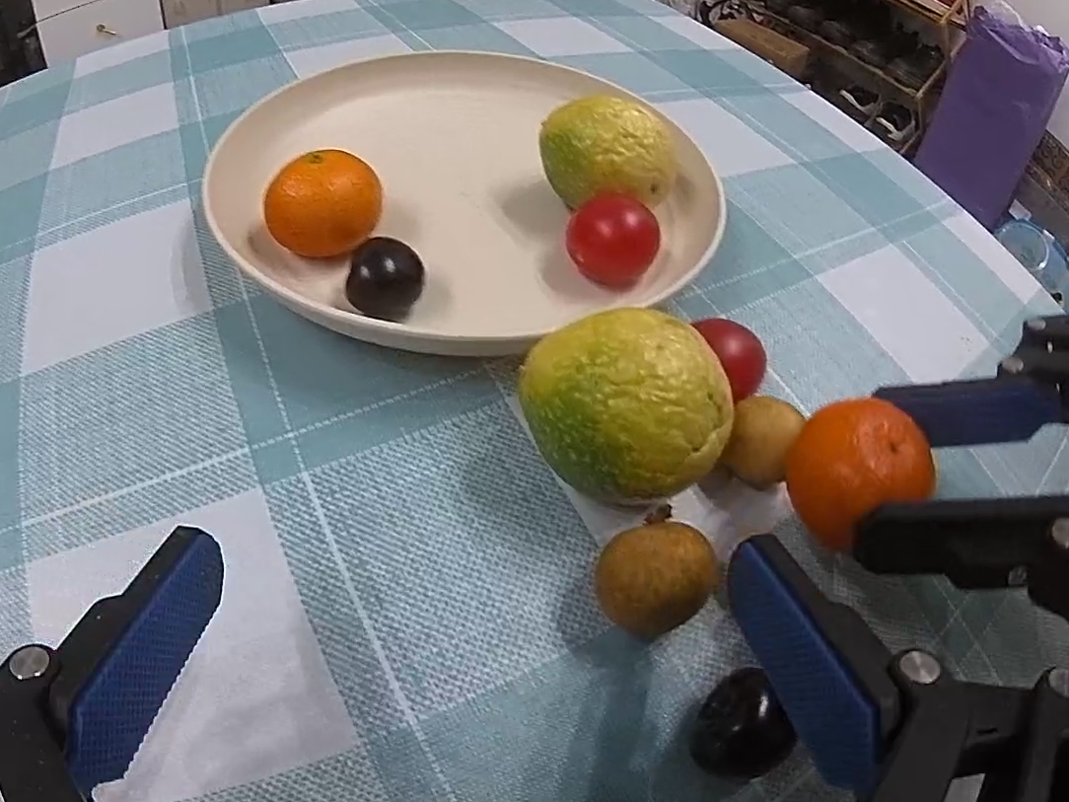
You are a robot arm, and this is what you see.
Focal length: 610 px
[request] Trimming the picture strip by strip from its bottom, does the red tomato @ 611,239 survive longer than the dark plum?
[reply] yes
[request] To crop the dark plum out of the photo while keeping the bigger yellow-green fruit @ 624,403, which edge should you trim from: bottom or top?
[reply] bottom
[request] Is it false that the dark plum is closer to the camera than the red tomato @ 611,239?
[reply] no
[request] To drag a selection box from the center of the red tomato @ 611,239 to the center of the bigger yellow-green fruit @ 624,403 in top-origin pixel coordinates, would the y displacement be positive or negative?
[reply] positive
